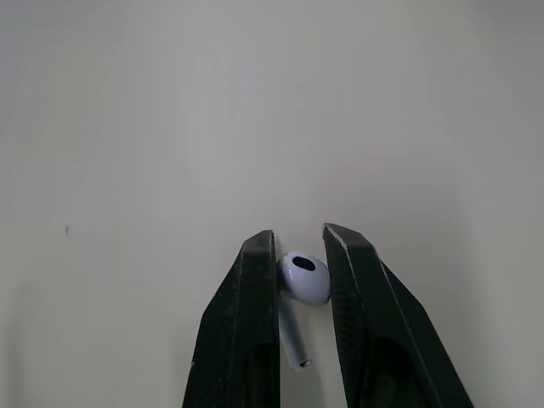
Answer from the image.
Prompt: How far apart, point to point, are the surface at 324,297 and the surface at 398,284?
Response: 2.2 centimetres.

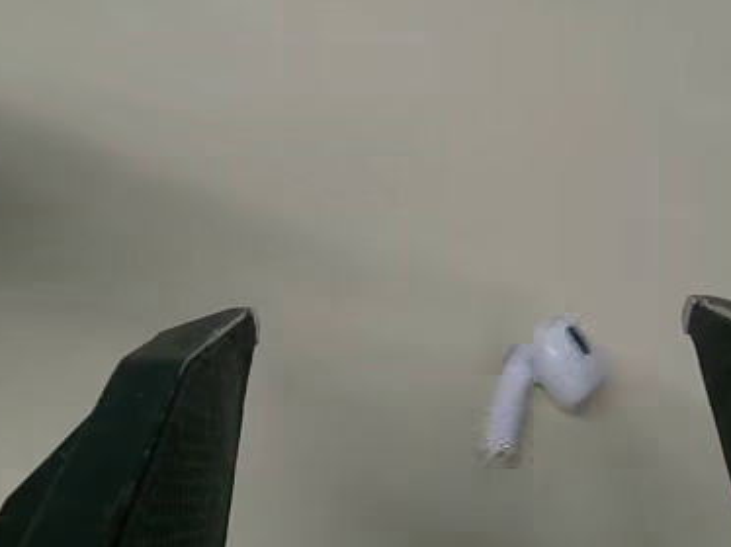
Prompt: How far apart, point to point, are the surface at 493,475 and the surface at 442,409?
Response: 1.7 centimetres.

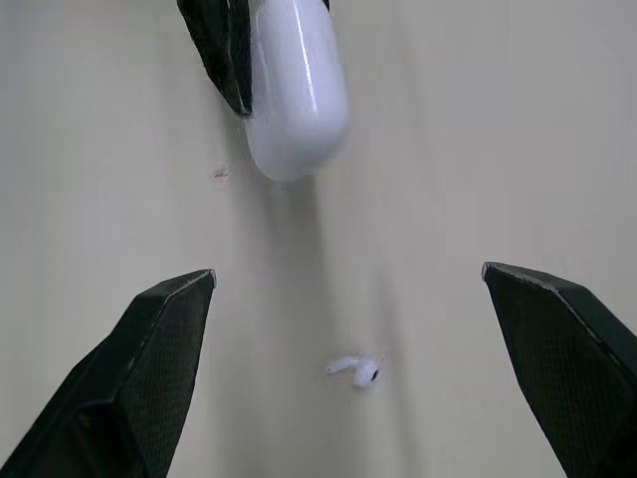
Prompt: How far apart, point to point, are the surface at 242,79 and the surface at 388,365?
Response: 17.8 centimetres.

